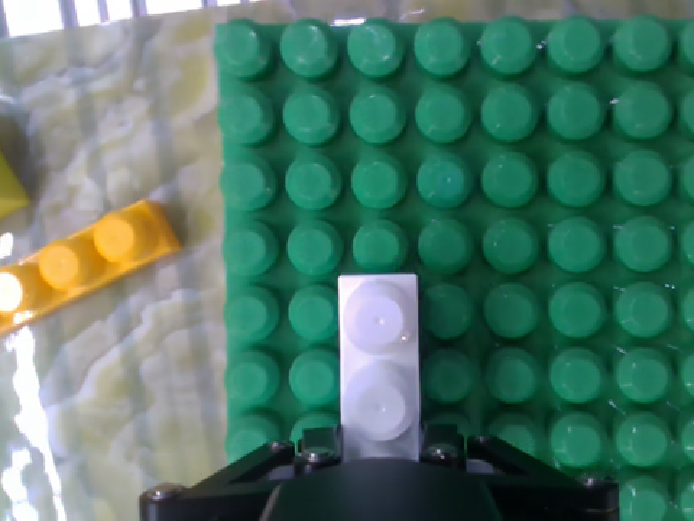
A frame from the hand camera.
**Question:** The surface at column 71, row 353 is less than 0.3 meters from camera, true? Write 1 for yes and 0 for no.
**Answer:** 0

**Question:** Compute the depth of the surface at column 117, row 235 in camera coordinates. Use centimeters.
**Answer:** Approx. 34.3 centimeters.

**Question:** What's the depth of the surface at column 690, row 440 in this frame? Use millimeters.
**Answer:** Approx. 307 millimeters.

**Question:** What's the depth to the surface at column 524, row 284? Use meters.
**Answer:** Approx. 0.315 meters.

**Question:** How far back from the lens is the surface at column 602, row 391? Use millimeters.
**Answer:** Approx. 312 millimeters.

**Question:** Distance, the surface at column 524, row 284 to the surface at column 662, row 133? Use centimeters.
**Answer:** Approx. 9.8 centimeters.

